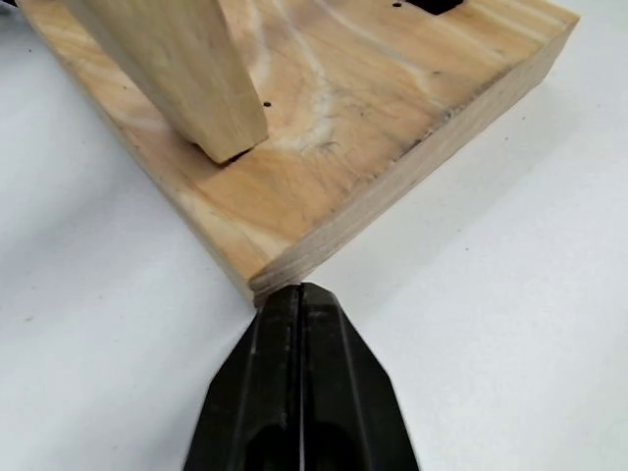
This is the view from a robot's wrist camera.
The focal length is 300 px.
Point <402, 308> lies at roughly 99mm from the camera.
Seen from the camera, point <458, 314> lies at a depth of 96mm.
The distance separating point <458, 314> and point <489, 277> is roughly 17mm.
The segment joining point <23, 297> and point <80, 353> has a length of 37mm.
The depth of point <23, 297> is 109mm.
